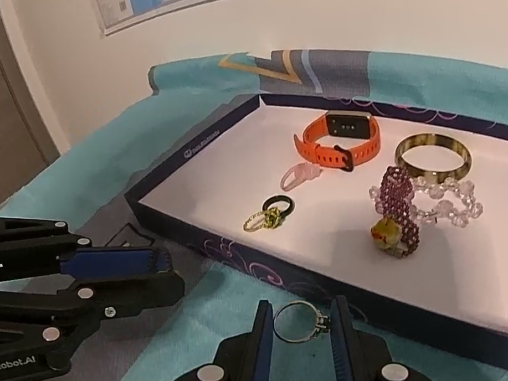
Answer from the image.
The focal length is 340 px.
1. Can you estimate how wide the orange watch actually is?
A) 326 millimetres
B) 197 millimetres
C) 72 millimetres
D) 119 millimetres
C)
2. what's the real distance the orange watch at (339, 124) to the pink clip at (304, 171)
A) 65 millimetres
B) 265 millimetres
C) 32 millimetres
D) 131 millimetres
A)
